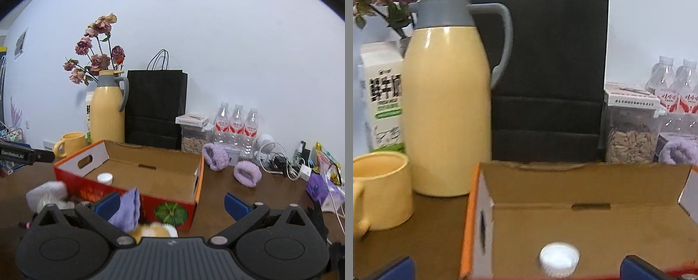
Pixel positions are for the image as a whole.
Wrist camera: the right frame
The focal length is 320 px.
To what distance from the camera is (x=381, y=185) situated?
0.361 metres

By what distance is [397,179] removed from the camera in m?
0.377

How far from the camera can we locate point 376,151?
53.1 cm

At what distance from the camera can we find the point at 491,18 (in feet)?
1.821

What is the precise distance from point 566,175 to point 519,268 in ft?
0.509

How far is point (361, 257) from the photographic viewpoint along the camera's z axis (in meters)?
0.322

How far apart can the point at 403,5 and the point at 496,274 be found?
1.567 feet

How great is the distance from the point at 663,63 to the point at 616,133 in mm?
209

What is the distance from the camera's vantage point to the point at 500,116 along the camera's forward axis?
596mm

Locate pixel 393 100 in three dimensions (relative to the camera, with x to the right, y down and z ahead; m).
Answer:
(-0.226, -0.073, 0.525)

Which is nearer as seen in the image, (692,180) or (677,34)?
(692,180)

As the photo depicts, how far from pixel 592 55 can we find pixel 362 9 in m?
0.412

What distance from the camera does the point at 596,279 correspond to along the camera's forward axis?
21.4 cm

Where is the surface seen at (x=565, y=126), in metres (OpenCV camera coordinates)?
(0.073, -0.026, 0.596)

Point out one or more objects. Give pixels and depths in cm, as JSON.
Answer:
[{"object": "white cap", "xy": [559, 258], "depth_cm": 31.6}, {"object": "black paper bag", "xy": [550, 76], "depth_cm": 57.6}, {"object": "seed jar", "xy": [632, 132], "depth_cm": 58.9}, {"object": "yellow mug", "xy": [378, 193], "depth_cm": 36.1}, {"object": "yellow jug", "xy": [447, 98], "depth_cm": 43.3}]

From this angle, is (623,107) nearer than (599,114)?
Yes

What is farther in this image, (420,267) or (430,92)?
(430,92)

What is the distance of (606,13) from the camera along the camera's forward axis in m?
0.528
